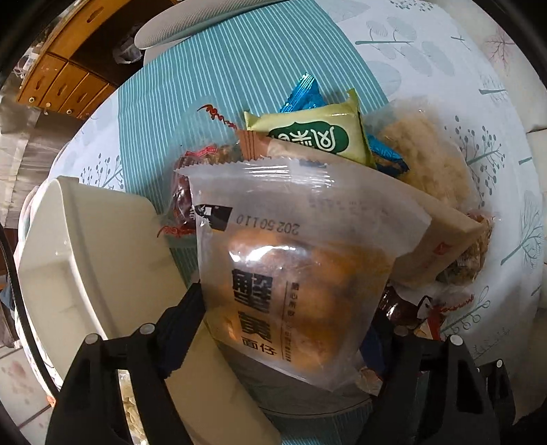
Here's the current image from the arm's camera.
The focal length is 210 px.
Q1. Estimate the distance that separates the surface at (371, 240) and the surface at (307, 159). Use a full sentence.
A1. The segment joining the surface at (371, 240) and the surface at (307, 159) has a length of 0.042 meters.

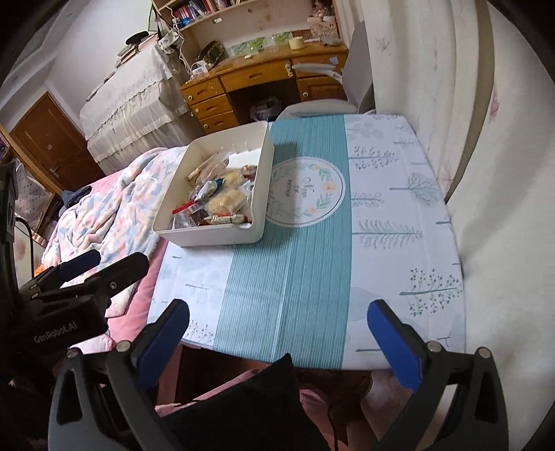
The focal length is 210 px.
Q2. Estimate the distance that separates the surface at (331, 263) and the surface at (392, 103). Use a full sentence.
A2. The segment joining the surface at (331, 263) and the surface at (392, 103) has a length of 0.556 meters.

